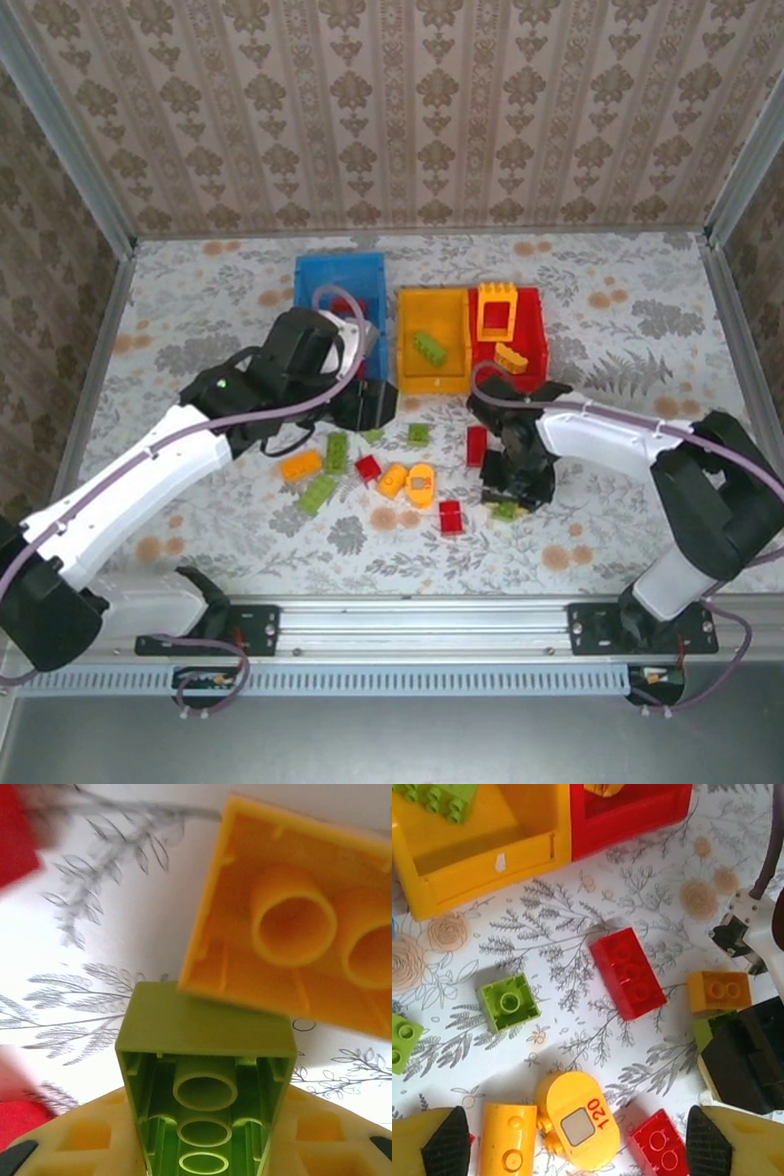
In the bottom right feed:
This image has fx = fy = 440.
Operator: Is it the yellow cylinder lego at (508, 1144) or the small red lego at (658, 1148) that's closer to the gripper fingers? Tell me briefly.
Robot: The yellow cylinder lego is nearer.
